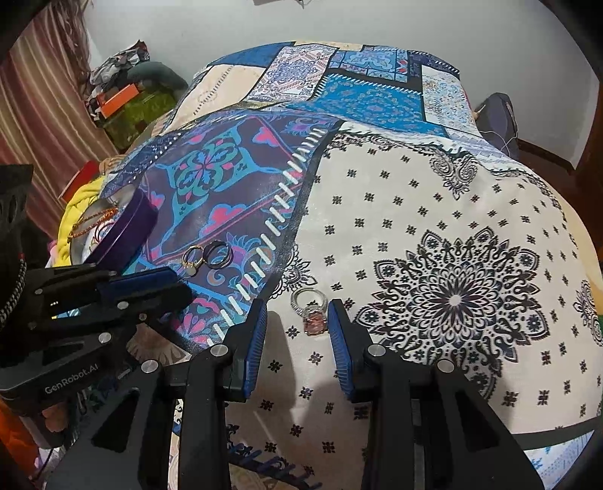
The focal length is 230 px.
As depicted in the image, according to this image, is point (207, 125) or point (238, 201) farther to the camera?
point (207, 125)

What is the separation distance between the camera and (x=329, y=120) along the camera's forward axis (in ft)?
0.691

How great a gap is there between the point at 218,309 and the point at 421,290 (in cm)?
11.9

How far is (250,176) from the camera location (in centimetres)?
17.5

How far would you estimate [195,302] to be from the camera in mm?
140

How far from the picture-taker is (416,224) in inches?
5.43

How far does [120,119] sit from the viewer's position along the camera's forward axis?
3.466 feet

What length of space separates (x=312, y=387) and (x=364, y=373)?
45 mm

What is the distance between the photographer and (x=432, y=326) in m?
0.091

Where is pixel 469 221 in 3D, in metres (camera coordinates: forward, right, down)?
(0.121, 0.116, -0.018)

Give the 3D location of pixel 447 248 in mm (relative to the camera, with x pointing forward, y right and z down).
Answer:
(119, 93, 0)

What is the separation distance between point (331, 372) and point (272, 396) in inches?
1.33

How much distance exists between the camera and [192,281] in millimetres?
152

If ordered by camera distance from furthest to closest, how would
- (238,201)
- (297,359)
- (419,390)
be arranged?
1. (238,201)
2. (297,359)
3. (419,390)

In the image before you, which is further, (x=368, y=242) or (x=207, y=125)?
(x=207, y=125)

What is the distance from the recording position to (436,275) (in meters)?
0.111

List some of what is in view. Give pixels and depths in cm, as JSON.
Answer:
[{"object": "tin", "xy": [128, 230], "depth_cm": 15.8}, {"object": "pink stone", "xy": [312, 310], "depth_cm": 13.2}]

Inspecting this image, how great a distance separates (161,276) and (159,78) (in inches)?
67.47
